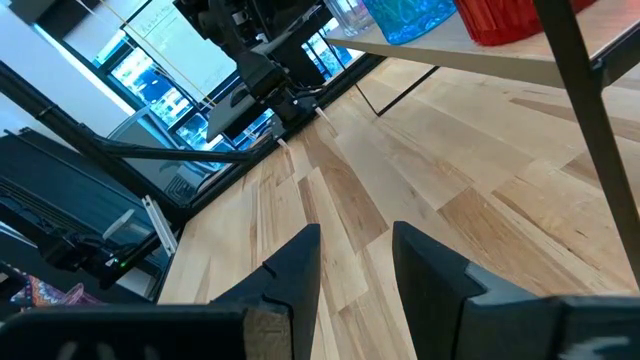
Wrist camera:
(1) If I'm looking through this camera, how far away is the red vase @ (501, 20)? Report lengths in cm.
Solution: 13.0 centimetres
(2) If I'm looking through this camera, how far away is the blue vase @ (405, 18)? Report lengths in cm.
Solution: 20.3 centimetres
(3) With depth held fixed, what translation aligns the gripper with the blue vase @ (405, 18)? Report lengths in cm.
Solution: 3.9 centimetres right and 8.0 centimetres up
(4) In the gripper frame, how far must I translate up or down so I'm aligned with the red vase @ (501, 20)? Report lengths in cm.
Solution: 7.1 centimetres up
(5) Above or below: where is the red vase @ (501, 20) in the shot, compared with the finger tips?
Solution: above
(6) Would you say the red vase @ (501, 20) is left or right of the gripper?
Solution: right
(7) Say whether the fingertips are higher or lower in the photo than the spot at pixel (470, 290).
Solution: higher
